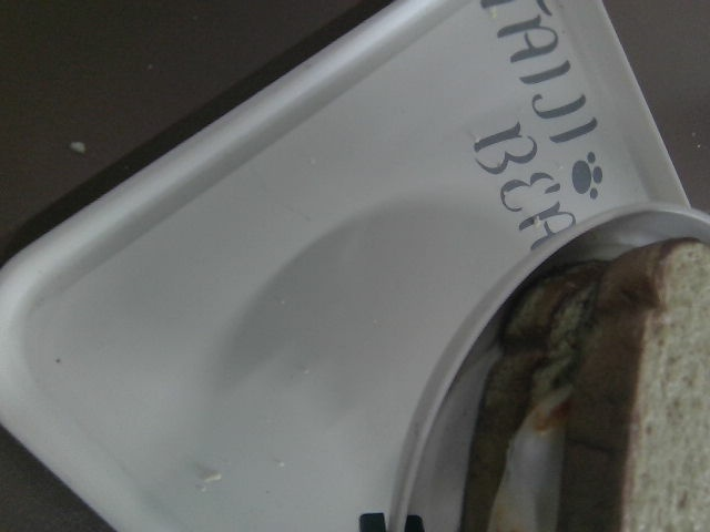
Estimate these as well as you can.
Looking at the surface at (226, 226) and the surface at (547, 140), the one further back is the surface at (547, 140).
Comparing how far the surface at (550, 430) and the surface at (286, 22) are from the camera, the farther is the surface at (286, 22).
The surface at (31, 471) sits 6.0 inches from the camera.
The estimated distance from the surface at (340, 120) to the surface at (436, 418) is 4.3 inches.
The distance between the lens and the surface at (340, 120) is 7.3 inches.
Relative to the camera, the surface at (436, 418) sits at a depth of 6.7 inches.
